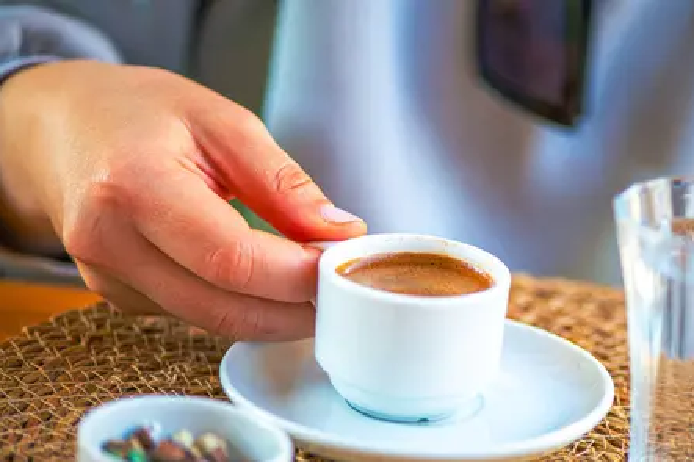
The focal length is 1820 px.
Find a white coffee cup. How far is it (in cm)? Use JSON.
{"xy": [408, 334], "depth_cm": 56.2}
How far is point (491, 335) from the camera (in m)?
0.58
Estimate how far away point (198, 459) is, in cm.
51.5
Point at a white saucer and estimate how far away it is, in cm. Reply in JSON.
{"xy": [442, 447], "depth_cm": 57.9}
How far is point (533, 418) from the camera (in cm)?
61.3
